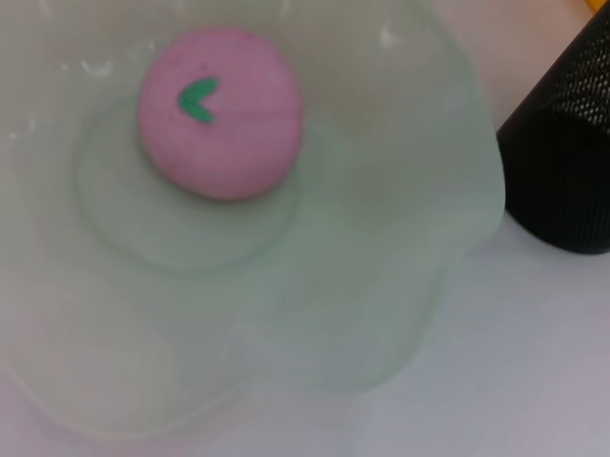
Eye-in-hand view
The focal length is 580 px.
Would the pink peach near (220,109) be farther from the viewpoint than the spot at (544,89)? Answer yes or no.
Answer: No
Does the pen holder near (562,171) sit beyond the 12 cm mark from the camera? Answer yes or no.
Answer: Yes
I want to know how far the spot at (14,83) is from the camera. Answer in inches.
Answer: 9.3 in or so.
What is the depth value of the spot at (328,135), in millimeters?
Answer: The depth is 262 mm.
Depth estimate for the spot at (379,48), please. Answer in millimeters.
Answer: About 248 mm from the camera.
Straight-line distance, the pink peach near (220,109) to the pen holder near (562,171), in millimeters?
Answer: 138 mm or so.
